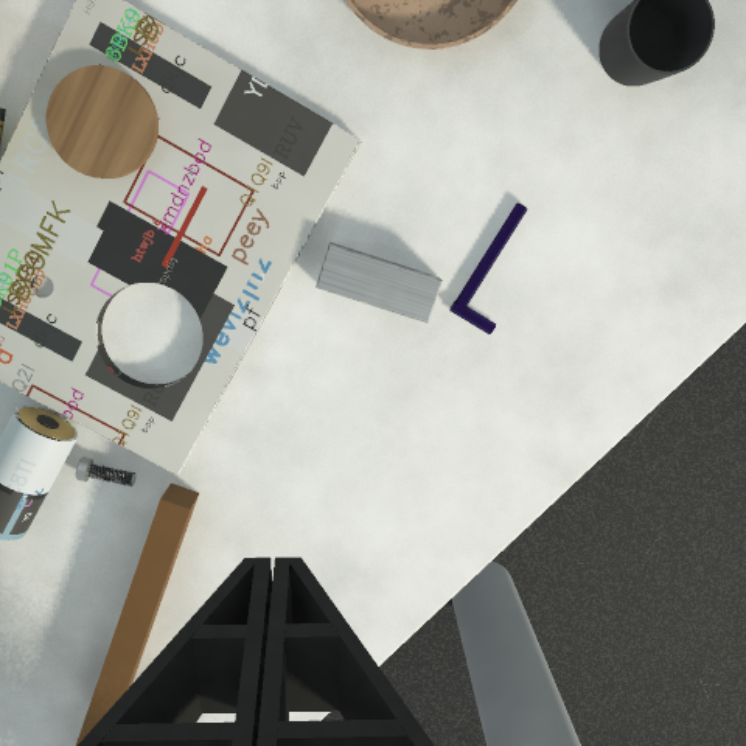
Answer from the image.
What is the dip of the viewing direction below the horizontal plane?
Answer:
approximately 79°
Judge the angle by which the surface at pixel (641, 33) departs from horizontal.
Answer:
approximately 0°
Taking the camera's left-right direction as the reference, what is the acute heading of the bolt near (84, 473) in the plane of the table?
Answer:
approximately 13°
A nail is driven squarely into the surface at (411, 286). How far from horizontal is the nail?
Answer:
approximately 90°
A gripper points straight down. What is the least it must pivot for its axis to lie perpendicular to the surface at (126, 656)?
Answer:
approximately 1°
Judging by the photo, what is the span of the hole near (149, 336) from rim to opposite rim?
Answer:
approximately 0.05 m
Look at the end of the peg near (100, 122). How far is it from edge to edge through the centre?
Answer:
approximately 0.05 m
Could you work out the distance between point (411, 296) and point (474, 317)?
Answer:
approximately 0.04 m
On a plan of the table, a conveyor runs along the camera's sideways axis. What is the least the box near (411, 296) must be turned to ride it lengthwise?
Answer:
approximately 18°
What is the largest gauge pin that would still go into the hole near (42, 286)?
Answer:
approximately 0.01 m
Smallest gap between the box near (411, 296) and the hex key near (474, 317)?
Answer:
approximately 0.01 m
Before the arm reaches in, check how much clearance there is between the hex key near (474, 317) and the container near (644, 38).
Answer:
approximately 0.07 m
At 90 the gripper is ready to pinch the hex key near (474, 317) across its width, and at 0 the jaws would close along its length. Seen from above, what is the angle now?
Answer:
approximately 59°
